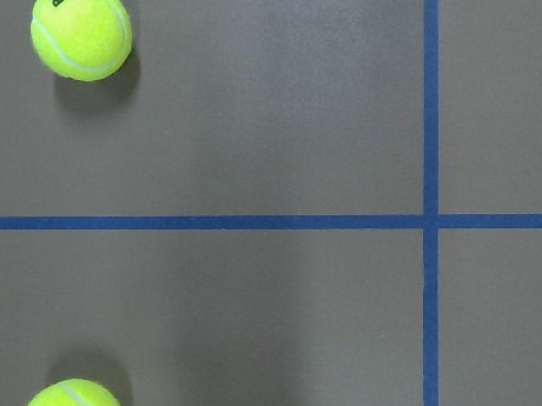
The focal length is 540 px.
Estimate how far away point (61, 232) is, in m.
0.42
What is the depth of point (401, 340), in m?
0.39
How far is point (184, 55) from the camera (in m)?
0.41
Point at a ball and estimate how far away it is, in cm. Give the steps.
Pixel: (83, 37)
Edges: (31, 29), (131, 29)
Size in the image = 131 − 31 = 100 px
Actual size ≈ 6.7 cm
Distance from the camera = focal length × actual size / size in the image = 540 × 6.7 / 100 = 36.2 cm
